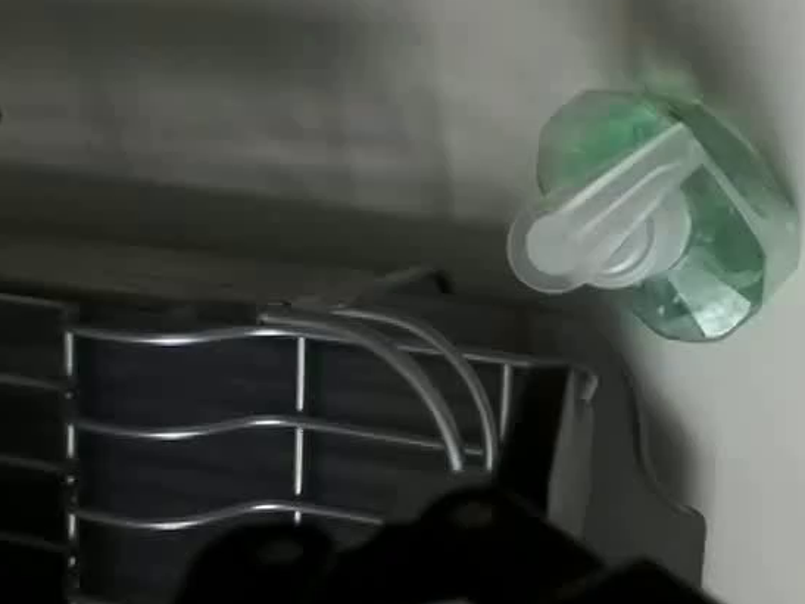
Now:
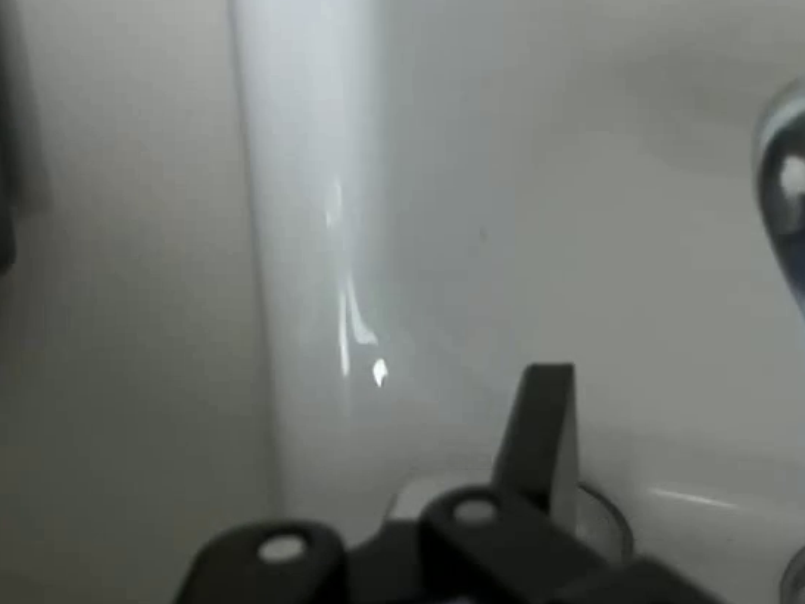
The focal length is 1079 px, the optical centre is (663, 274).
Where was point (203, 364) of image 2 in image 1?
out of view
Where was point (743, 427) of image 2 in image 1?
out of view
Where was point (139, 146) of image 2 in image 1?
out of view
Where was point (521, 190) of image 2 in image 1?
out of view
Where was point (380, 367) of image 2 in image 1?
out of view
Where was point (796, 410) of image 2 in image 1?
out of view
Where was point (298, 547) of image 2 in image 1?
on the gripper
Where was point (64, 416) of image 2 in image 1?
out of view
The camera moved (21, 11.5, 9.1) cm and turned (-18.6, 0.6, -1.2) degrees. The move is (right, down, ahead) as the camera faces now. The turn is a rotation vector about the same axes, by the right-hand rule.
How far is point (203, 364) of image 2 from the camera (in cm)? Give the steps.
Match in image 1: out of view, so can't triangulate
Depth by eye ≈ 38.3 cm
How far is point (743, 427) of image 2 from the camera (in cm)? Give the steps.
Match in image 1: out of view, so can't triangulate
Depth by eye ≈ 35.1 cm
